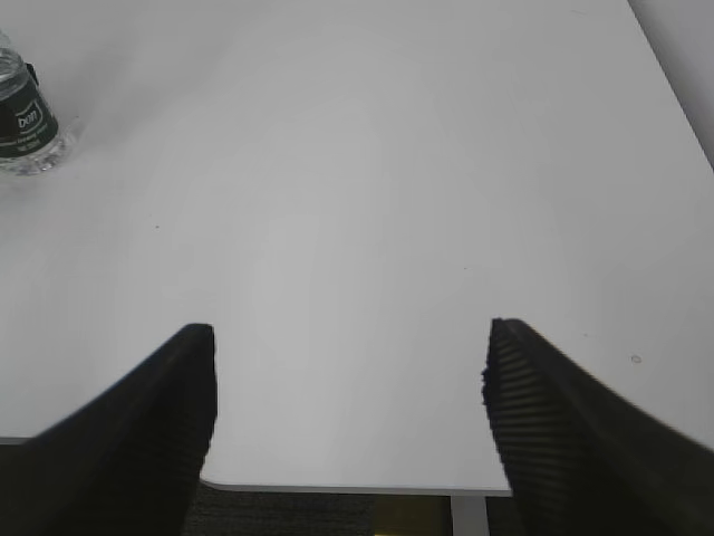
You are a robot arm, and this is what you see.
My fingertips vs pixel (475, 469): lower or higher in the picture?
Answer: Higher
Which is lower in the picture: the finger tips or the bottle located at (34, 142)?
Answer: The finger tips
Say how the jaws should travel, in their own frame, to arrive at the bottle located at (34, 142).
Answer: Left 25.1 centimetres, down 3.3 centimetres, forward 34.6 centimetres
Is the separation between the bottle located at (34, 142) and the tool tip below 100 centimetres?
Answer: Yes
